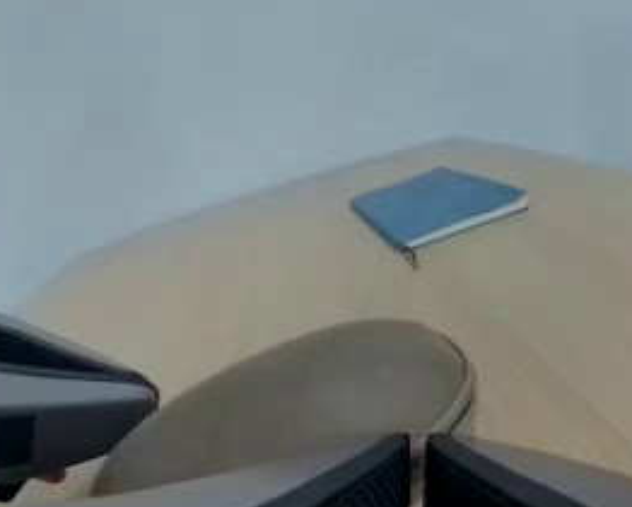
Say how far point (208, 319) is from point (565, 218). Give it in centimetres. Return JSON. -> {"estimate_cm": 33.3}
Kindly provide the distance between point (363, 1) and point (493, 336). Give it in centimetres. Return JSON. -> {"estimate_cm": 78.3}
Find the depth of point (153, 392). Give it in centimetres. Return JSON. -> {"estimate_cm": 16.2}
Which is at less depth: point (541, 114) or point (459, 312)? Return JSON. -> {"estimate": "point (459, 312)"}
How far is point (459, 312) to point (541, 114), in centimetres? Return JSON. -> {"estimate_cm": 84.1}
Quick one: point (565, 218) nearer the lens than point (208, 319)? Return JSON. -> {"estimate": true}
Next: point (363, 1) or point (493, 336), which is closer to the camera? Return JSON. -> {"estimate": "point (493, 336)"}
